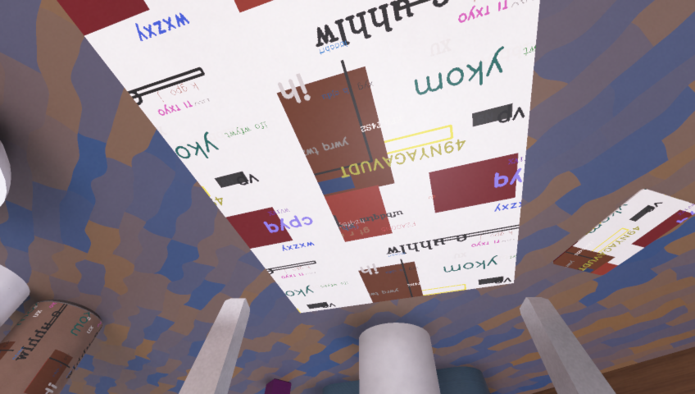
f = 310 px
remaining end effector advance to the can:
7.1 centimeters
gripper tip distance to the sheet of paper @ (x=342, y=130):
10.7 centimeters
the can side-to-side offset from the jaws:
29.1 centimeters left
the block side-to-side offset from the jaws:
11.4 centimeters left
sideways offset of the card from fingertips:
19.7 centimeters right
